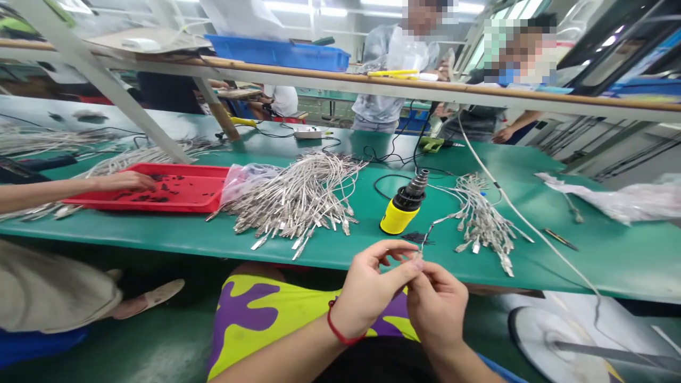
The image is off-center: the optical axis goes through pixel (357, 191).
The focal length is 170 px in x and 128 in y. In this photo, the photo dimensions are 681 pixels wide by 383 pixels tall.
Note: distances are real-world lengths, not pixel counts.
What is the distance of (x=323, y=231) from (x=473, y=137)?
4.864ft

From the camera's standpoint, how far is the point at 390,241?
235 mm

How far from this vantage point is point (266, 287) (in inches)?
17.98

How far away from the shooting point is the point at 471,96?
0.42 meters

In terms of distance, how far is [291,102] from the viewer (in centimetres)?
182.8

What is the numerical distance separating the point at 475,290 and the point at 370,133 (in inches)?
59.39

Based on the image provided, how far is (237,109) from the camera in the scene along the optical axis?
87.60 inches

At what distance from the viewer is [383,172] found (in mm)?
799

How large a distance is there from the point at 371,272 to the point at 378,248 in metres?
0.04

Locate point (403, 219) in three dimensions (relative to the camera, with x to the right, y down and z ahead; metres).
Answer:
(0.119, 0.097, 0.430)

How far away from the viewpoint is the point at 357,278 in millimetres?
206

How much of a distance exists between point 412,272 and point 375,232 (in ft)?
1.01

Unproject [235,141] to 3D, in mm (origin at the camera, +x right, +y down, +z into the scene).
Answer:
(-686, -375, 941)

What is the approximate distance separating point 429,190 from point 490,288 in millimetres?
950

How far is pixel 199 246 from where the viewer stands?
0.47 metres

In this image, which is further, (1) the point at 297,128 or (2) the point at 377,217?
(1) the point at 297,128

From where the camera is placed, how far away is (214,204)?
0.51m

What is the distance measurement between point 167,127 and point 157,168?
71.8 centimetres

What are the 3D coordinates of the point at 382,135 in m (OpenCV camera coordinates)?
(0.178, -0.521, 1.180)
